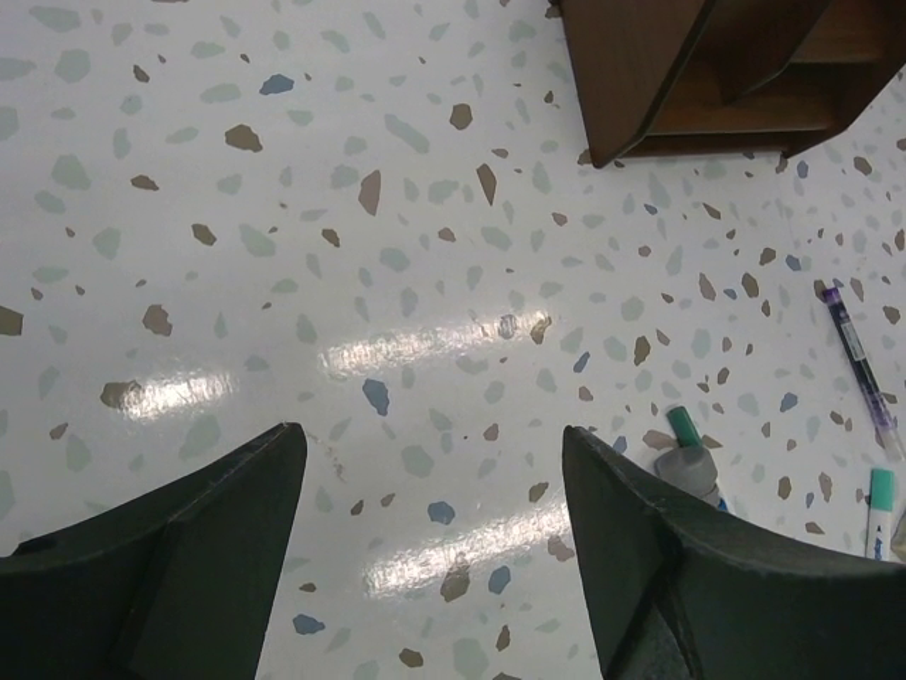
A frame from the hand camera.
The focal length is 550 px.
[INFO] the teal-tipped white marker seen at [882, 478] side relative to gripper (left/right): right
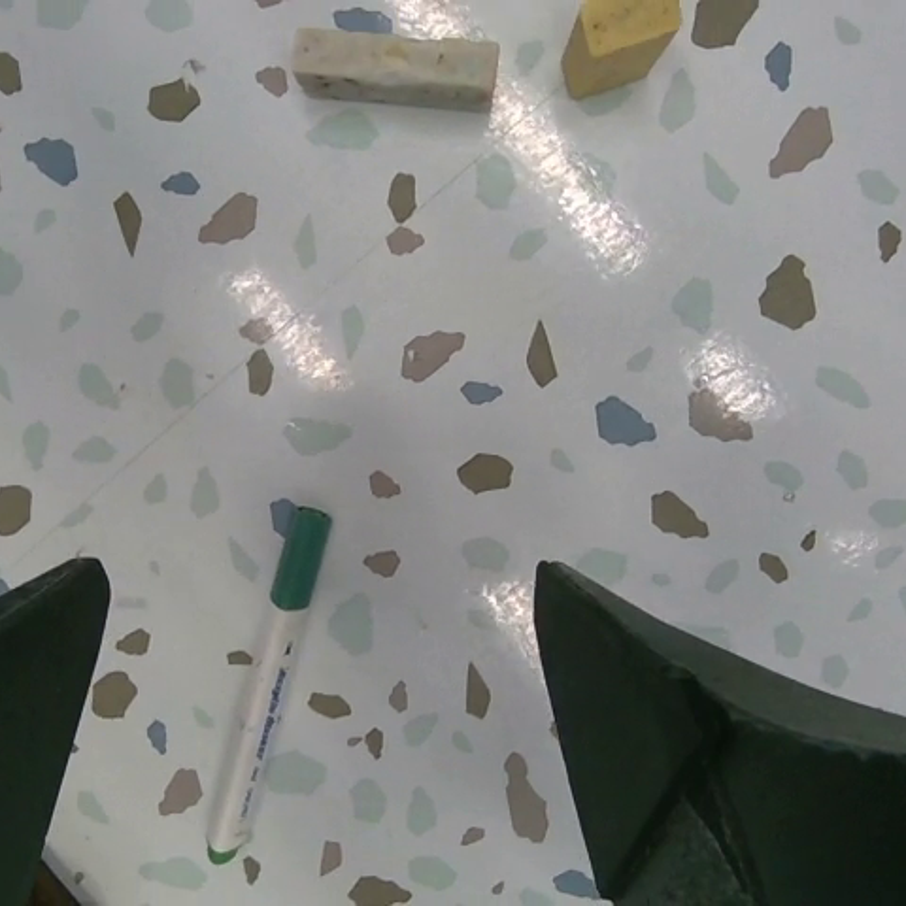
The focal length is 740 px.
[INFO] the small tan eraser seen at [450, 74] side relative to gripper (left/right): right
